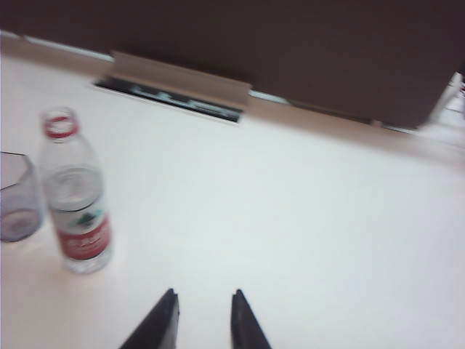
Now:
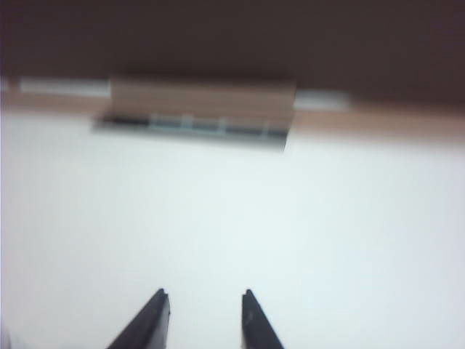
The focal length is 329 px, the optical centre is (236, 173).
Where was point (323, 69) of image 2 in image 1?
[269, 74]
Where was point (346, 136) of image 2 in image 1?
[277, 122]
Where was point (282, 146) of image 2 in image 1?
[234, 121]
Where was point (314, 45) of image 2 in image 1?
[265, 56]
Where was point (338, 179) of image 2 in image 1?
[266, 146]
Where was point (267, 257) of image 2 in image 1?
[216, 180]
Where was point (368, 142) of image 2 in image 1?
[289, 128]
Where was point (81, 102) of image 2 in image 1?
[78, 61]
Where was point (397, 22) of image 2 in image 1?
[318, 54]
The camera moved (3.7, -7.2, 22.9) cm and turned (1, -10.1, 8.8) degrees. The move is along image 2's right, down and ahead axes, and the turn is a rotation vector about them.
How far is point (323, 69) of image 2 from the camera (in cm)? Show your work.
Match in image 1: (269, 74)
Lens distortion: small
With the camera's turn undone = (269, 74) rotated by (-1, 10.1, -8.8) degrees = (313, 69)
Shift in x = 313 − 323 = -10 px
Pixels from centre = 313 − 236 = 77 px
Depth = (focal length × move right − pixels from centre × move ahead) ÷ shift = (329 × 3.7 − 77 × 22.9) ÷ (-10) = (1217.3 − 1763.3) ÷ (-10) = -546 ÷ (-10) = 54.6 cm
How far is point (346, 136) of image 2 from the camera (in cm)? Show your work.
Match in image 1: (277, 122)
Lens distortion: small
With the camera's turn undone = (277, 122) rotated by (-1, 10.1, -8.8) degrees = (329, 116)
Shift in y = 116 − 136 = -20 px
Pixels from centre = 116 − 173 = -57 px
Depth = (focal length × move down − pixels from centre × move ahead) ÷ shift = (329 × (-7.2) − (-57) × 22.9) ÷ (-20) = (-2368.8 − (-1305.3)) ÷ (-20) = -1063.5 ÷ (-20) = 53.2 cm
